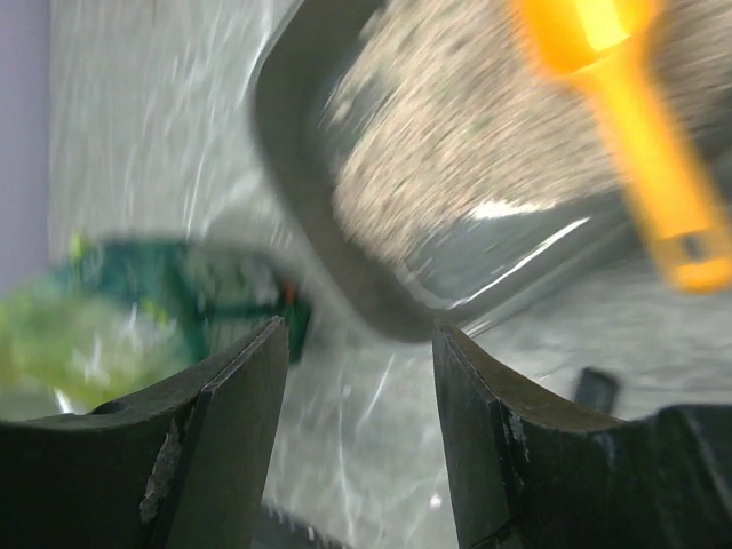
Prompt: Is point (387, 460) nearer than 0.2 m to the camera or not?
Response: no

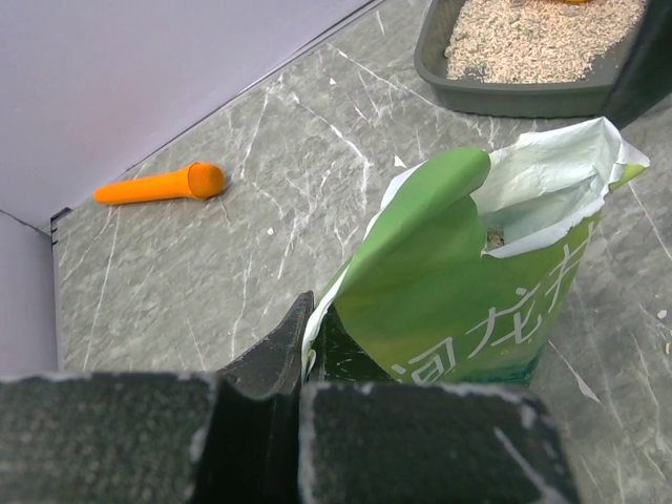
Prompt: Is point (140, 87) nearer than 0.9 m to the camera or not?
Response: yes

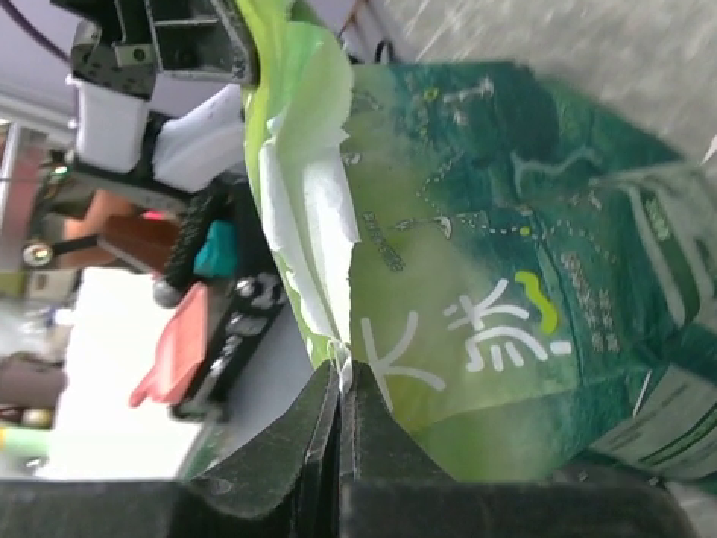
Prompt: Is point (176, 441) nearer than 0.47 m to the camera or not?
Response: no

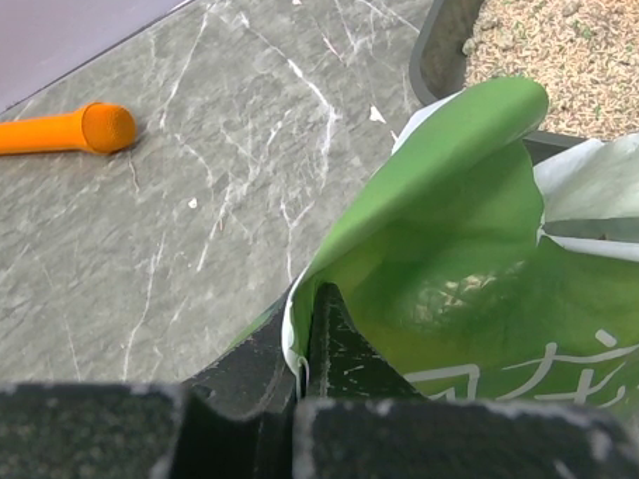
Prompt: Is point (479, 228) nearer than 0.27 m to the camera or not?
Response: yes

